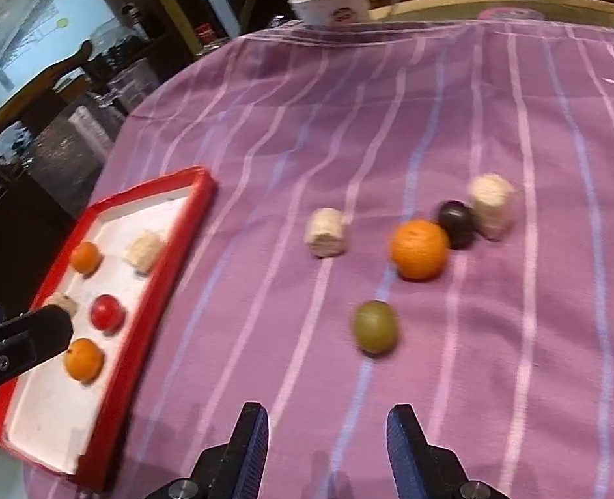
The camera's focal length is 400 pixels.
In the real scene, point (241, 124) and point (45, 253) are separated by 42.3 in, point to point.
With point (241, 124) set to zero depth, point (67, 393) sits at -5.7 in.
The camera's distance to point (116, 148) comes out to 20.1 in.
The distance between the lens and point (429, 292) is 8.5 in.
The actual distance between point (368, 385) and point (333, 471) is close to 1.9 in.
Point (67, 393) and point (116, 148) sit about 13.8 in from each other.
